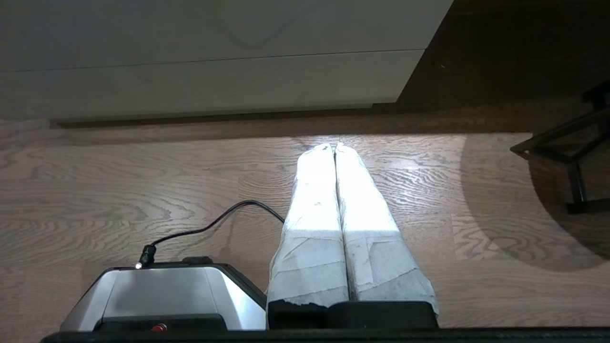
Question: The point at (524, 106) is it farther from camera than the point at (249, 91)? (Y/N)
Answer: Y

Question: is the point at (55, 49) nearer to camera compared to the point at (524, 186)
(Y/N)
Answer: Y

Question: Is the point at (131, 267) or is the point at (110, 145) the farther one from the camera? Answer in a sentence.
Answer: Between the point at (110, 145) and the point at (131, 267), the one that lies farther from the camera is the point at (110, 145).

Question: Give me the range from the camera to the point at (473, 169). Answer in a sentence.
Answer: Judging by eye, the point at (473, 169) is 0.883 m from the camera.

